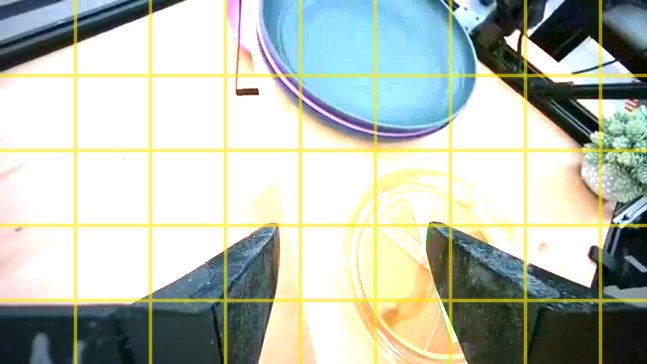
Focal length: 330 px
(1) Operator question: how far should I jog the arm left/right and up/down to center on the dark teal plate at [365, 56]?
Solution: Right 24 mm; up 64 mm
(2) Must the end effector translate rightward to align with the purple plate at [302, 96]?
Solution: Nope
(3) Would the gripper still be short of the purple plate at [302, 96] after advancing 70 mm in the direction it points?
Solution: Yep
